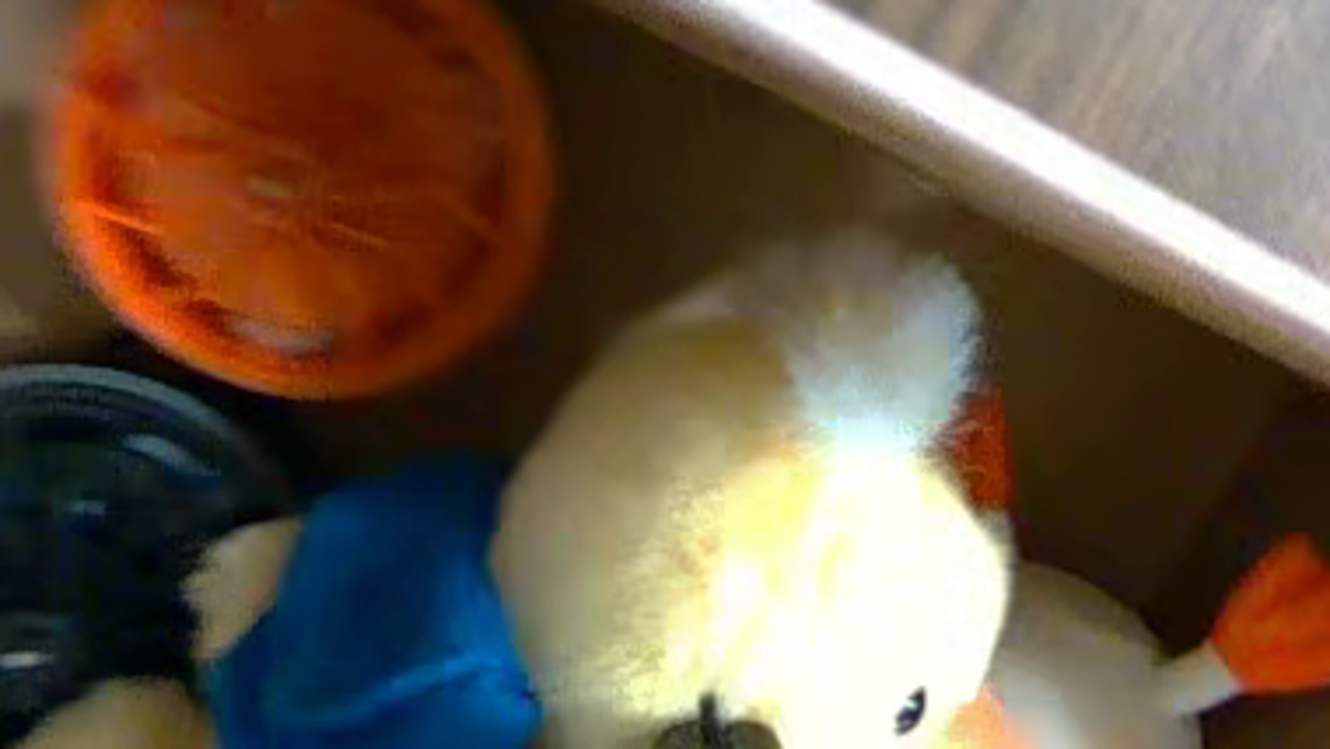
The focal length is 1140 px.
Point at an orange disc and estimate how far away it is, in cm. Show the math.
Location: (299, 110)
Endpoints: (54, 155), (551, 155)
Apparent size = 551 - 54 = 497 px
Real size: about 5.2 cm
Depth = focal length * real size / apparent size = 1140 * 5.2 / 497 = 11.9 cm
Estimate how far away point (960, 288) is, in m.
0.162
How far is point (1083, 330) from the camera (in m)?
0.166
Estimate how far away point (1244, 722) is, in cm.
15.1
